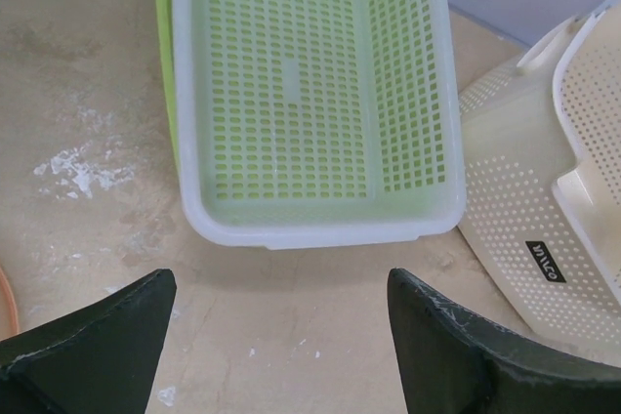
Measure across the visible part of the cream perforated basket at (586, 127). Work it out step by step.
Actual size: about 36.0 cm
Edges: (585, 16), (585, 346)
Apparent size = 346 - 16 = 330 px
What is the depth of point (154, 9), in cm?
40.8
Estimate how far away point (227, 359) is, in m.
0.401
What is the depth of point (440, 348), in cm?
9.8
